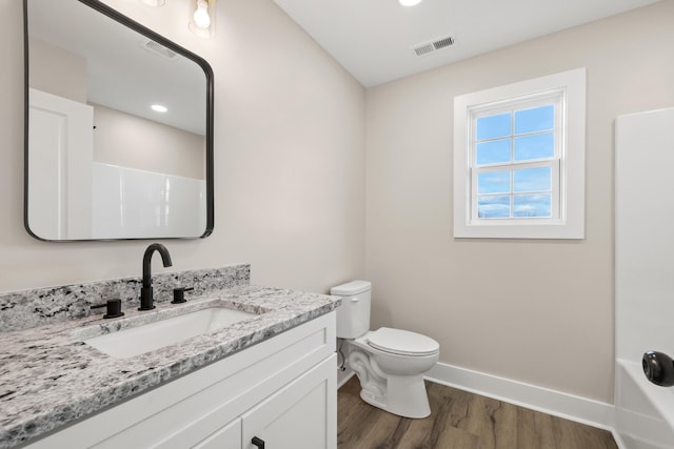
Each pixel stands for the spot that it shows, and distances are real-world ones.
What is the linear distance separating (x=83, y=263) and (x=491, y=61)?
2.70 meters

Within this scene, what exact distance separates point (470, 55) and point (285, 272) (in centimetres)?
211

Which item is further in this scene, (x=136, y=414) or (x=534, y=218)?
(x=534, y=218)

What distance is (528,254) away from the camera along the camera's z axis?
2.09 meters

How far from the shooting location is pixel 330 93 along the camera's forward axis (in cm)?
227

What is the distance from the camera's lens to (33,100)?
0.90 metres

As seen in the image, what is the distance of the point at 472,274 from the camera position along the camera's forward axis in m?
2.28

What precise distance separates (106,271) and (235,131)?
843 millimetres

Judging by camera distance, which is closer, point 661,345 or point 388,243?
point 661,345

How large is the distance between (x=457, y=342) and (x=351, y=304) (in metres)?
0.92

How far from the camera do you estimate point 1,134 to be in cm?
85

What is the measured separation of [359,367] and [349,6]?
2398 millimetres

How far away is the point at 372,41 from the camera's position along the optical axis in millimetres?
2100

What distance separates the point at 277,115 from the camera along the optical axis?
1784 millimetres

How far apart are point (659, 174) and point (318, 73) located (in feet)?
7.12

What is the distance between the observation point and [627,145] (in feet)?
5.78

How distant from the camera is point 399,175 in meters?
2.58

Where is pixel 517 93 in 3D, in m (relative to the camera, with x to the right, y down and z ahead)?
(1.29, -0.94, 2.12)

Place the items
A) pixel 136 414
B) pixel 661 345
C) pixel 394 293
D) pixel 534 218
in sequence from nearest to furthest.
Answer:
pixel 136 414 → pixel 661 345 → pixel 534 218 → pixel 394 293

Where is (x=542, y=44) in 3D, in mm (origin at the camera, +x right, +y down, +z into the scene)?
(1415, -1238, 2049)

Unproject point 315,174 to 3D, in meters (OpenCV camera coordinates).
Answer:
(-0.15, -0.36, 2.11)

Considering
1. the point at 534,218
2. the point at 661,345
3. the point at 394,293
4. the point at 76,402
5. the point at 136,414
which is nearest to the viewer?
the point at 76,402

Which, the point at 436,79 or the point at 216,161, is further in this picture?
the point at 436,79
